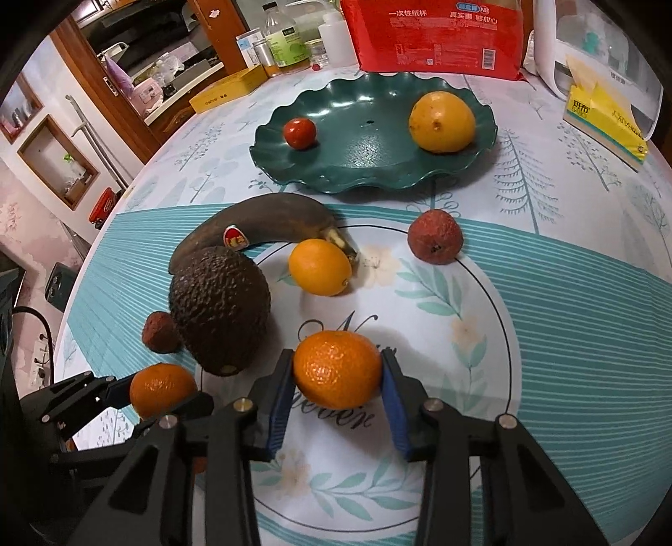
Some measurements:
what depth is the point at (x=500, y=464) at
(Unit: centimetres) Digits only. 5.0
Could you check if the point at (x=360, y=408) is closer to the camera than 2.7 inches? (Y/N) N
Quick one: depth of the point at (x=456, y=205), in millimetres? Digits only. 162
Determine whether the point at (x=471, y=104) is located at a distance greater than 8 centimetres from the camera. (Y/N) Y
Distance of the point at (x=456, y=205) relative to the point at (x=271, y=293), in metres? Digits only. 0.144
